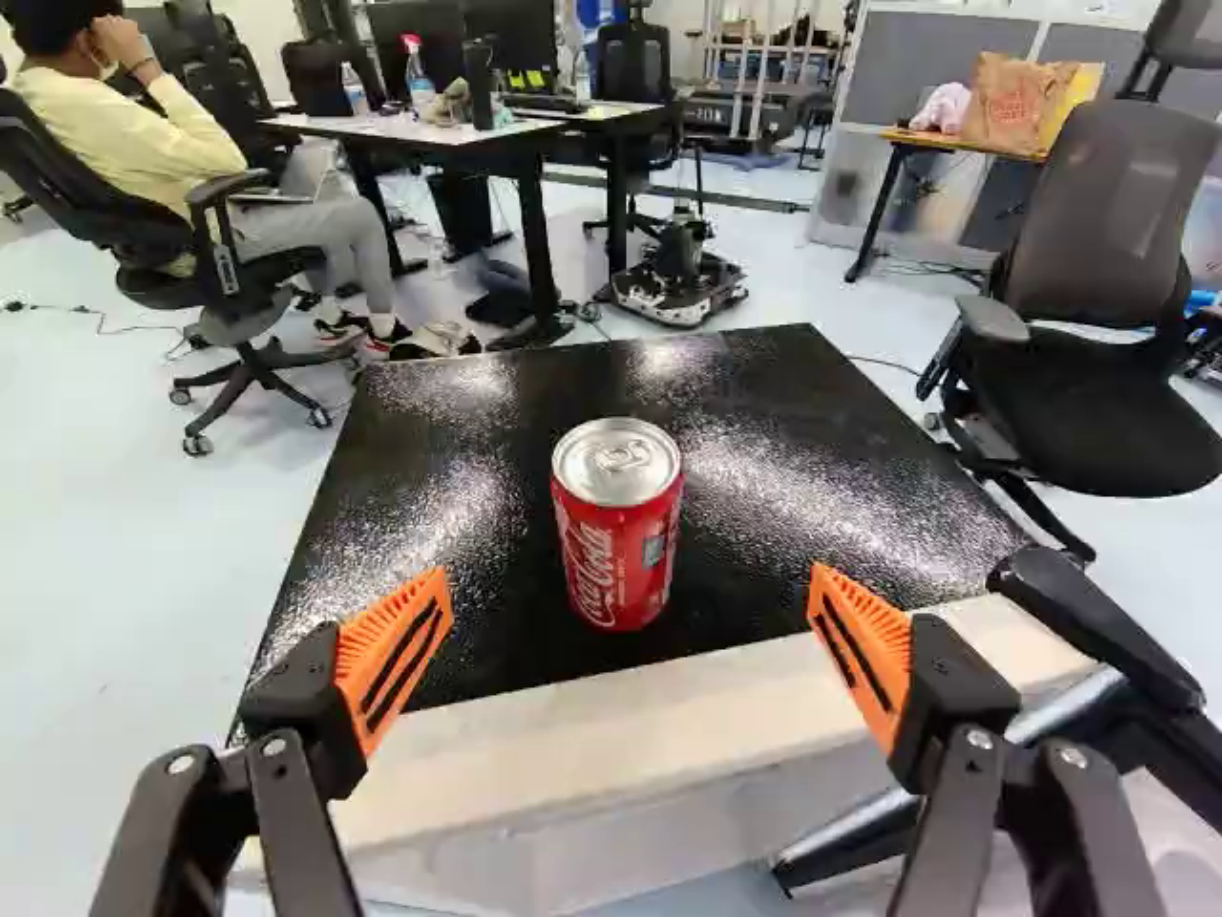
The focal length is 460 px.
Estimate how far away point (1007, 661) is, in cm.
23.1
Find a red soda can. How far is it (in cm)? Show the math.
Location: (621, 545)
Edge pixels: (558, 524), (678, 524)
Apparent span = 678 − 558 = 120 px
Physical span ≈ 5.3 cm
Depth = focal length × physical span ÷ apparent span = 460 × 5.3 ÷ 120 = 20.3 cm
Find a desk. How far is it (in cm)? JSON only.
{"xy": [468, 140], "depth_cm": 139.7}
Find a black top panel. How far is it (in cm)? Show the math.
Location: (821, 461)
Edge pixels: (297, 548), (967, 475)
Apparent span = √((967 − 297)² + (548 − 475)²) = 674 px
Physical span ≈ 46.0 cm
Depth = focal length × physical span ÷ apparent span = 460 × 46.0 ÷ 674 = 31.4 cm
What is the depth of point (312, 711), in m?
0.108
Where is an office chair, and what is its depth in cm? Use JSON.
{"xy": [1108, 287], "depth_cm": 103.3}
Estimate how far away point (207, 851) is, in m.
0.096
